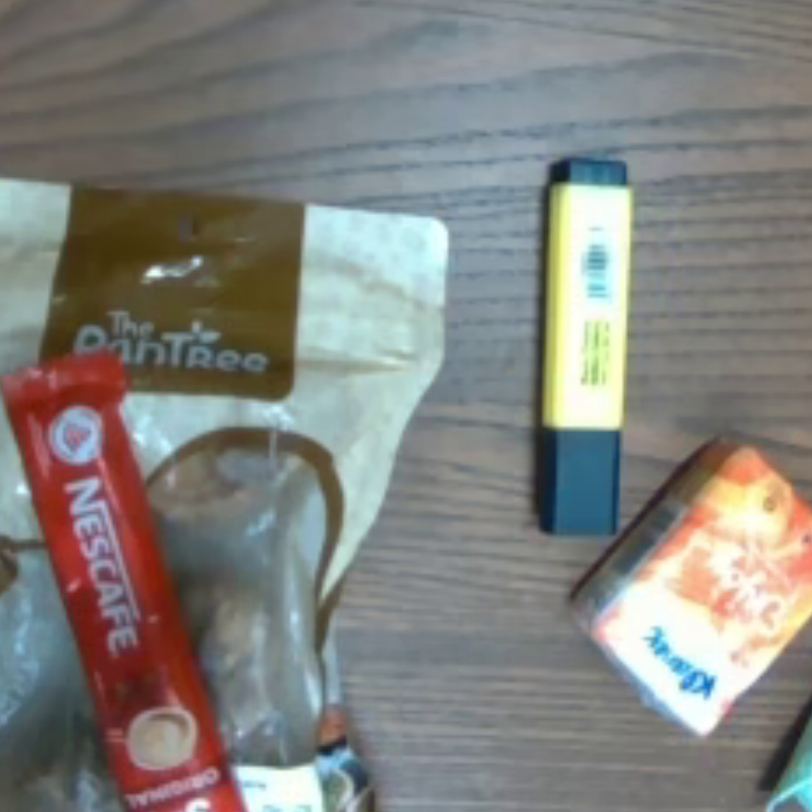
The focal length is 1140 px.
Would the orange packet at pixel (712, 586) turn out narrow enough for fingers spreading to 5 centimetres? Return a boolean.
False
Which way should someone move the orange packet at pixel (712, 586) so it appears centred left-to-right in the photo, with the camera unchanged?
Left.
